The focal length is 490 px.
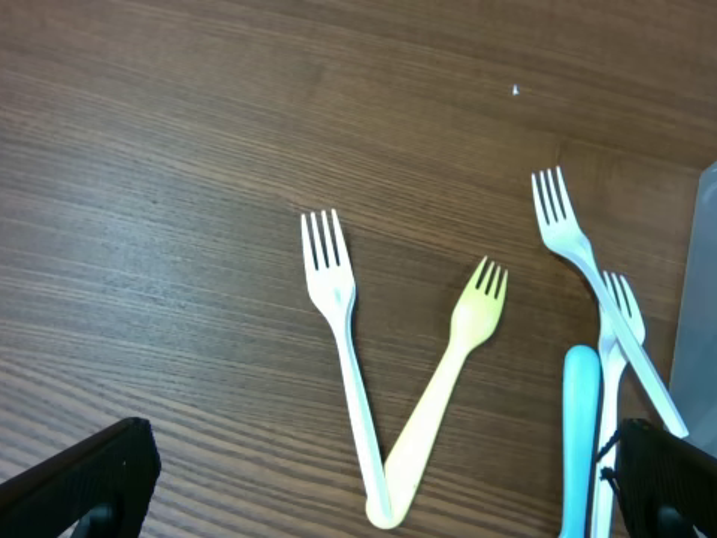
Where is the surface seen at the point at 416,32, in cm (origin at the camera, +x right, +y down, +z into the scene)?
(3.9, -16.0, 32.5)

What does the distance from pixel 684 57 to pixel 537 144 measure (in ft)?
0.470

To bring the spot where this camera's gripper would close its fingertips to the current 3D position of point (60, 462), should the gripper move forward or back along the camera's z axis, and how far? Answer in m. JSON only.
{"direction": "back", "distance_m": 0.020}

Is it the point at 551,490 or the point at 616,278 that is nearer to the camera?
the point at 551,490

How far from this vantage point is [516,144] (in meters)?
0.310

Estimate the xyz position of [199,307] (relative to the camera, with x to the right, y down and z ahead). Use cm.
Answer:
(-8.7, 2.1, 27.3)

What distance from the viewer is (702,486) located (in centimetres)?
6.7

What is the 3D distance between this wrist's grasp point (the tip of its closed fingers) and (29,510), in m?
0.056

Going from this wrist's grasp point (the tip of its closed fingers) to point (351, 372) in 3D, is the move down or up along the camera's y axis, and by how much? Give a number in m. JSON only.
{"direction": "down", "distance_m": 0.022}

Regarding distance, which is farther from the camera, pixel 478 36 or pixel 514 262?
pixel 478 36

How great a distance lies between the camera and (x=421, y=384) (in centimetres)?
27.0

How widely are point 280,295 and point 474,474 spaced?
14.6cm

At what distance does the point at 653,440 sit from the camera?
80mm

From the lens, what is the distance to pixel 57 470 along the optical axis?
0.241ft

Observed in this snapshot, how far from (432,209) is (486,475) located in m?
0.155

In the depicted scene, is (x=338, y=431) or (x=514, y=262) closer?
(x=338, y=431)

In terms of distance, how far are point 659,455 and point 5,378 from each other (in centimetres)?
29.5

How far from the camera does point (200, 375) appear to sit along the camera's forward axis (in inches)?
10.41

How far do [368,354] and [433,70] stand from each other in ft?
0.625

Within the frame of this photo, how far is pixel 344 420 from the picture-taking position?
10.37 inches

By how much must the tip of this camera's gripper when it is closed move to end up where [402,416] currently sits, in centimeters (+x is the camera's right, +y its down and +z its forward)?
(1.9, 4.7, 17.0)

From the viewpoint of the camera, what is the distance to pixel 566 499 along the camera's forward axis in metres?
0.255

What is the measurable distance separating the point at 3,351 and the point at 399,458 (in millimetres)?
214

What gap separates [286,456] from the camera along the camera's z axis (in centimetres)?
25.7

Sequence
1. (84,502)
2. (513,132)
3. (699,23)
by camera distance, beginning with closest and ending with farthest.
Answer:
(84,502) → (513,132) → (699,23)

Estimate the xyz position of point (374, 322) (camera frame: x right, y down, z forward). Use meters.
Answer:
(0.009, 0.030, 0.277)

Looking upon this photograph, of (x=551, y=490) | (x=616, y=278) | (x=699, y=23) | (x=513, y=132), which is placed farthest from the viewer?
(x=699, y=23)
